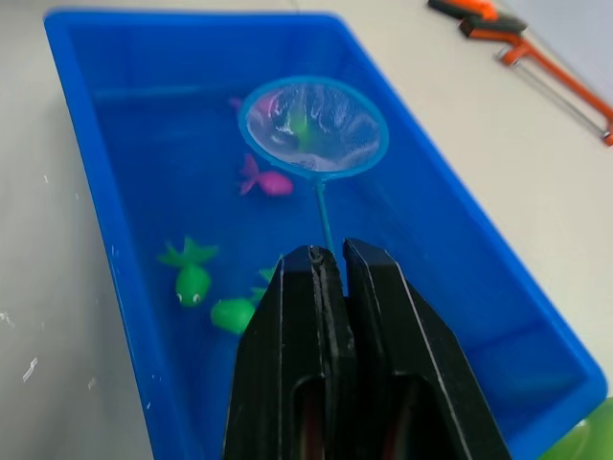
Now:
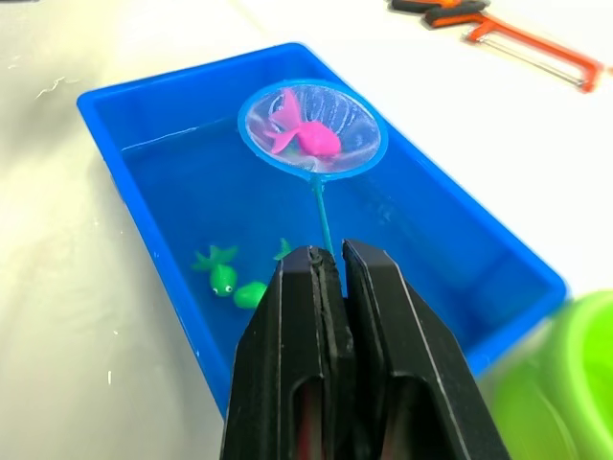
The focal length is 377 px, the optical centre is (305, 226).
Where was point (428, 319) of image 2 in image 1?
on the gripper
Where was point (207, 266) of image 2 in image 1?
[177, 263]
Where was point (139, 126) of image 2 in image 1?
[123, 72]
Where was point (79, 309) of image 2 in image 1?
[0, 286]
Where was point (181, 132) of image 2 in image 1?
[174, 91]
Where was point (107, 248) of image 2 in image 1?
[54, 214]
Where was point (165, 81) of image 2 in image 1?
[166, 23]
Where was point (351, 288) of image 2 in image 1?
on the gripper
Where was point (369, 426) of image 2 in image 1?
on the gripper
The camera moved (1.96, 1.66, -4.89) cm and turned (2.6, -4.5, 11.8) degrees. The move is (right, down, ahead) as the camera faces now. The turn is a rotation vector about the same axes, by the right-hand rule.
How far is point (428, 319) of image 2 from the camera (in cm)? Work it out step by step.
In image 1: it moves with the camera, so can't triangulate
Estimated depth ≈ 6.4 cm
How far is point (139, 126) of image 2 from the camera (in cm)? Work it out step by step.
In image 1: (123, 72)
Lens distortion: small
Without the rotation = (123, 72) rotated by (-2.6, 4.5, -11.8) degrees = (136, 132)
Shift in y = 132 − 126 = 6 px, too small to triangulate
Estimated depth ≈ 30.6 cm
